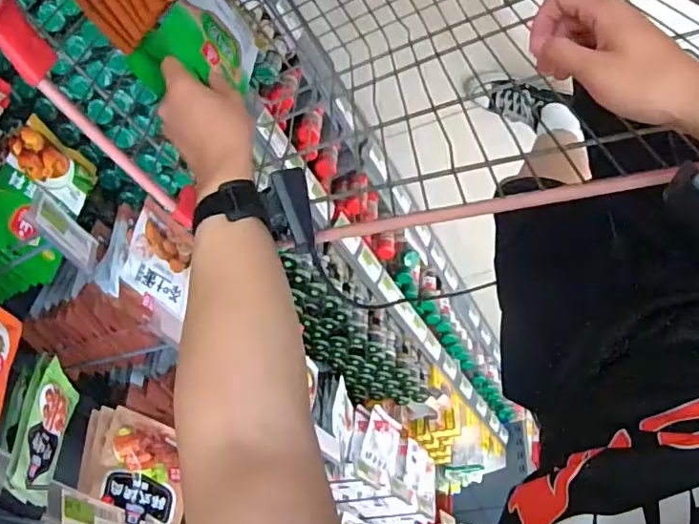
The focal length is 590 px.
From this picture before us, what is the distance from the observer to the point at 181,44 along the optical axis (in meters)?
0.53

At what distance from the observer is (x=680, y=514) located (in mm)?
248

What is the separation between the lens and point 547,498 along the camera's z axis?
32.2 centimetres

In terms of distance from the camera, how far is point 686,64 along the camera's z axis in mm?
295

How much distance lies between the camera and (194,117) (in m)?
0.49

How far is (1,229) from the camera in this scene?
623 mm

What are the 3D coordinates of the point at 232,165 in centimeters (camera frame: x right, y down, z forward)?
(-9.9, -8.0, 48.1)

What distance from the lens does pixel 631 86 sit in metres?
0.31

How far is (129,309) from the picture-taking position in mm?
719

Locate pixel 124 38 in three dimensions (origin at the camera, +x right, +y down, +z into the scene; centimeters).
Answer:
(-23.0, -21.7, 52.5)

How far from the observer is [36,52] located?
42.0 cm
